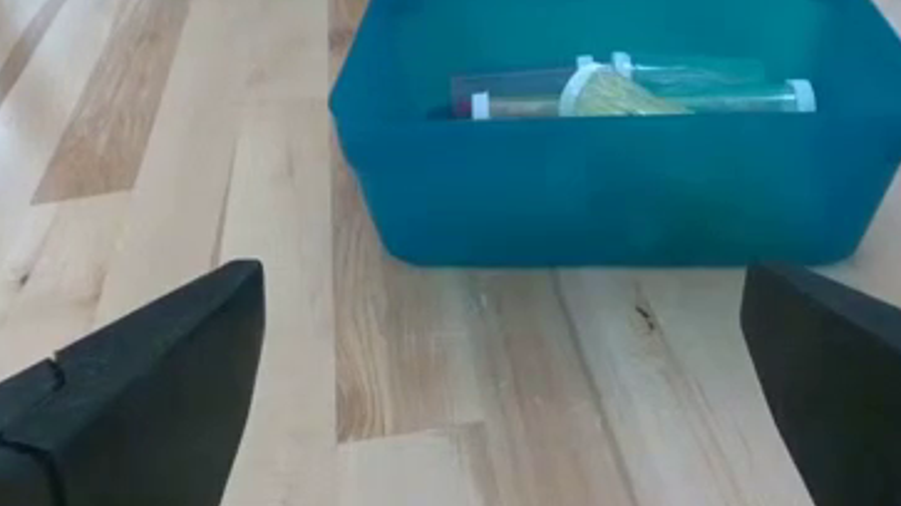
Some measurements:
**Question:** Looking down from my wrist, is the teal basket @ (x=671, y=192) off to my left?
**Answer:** No.

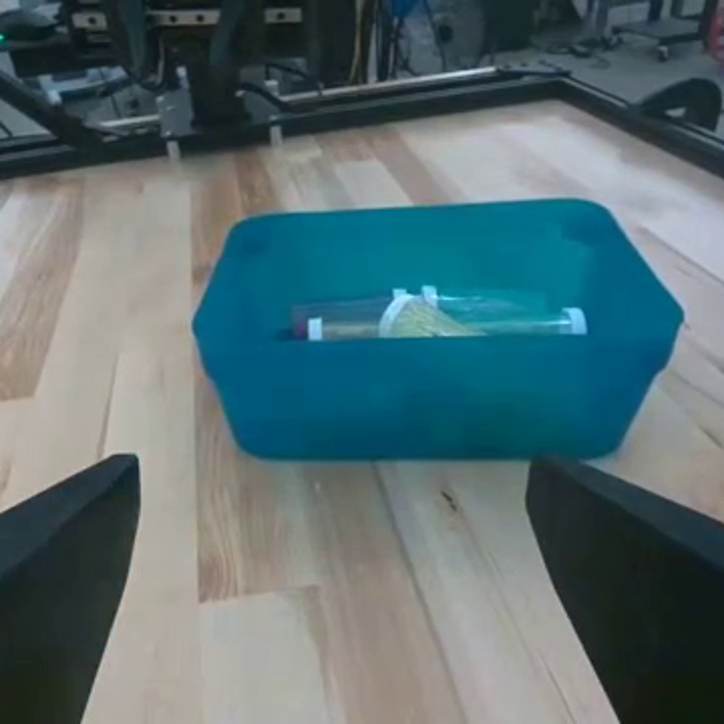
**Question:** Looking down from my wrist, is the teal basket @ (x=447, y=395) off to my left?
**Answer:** No.

